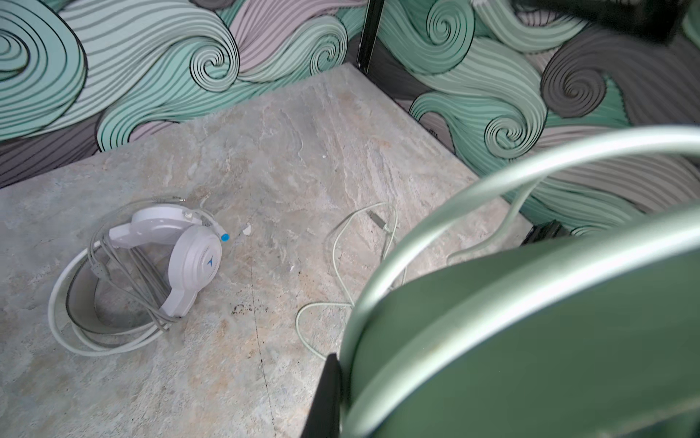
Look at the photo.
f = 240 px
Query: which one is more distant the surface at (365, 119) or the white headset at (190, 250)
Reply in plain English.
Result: Between the white headset at (190, 250) and the surface at (365, 119), the one that lies farther from the camera is the surface at (365, 119).
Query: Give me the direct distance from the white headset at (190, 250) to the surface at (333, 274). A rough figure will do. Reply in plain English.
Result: The straight-line distance between the white headset at (190, 250) and the surface at (333, 274) is 24 cm.
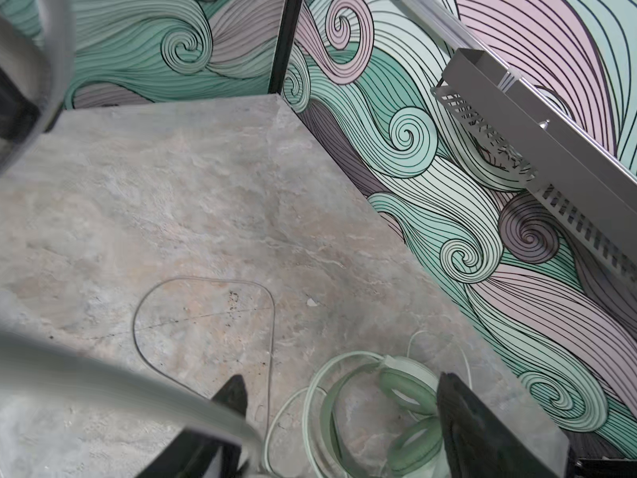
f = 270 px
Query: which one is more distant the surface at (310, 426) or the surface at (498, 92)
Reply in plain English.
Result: Between the surface at (498, 92) and the surface at (310, 426), the one that lies farther from the camera is the surface at (310, 426).
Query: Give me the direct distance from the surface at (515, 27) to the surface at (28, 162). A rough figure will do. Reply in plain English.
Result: The straight-line distance between the surface at (515, 27) and the surface at (28, 162) is 83 cm.
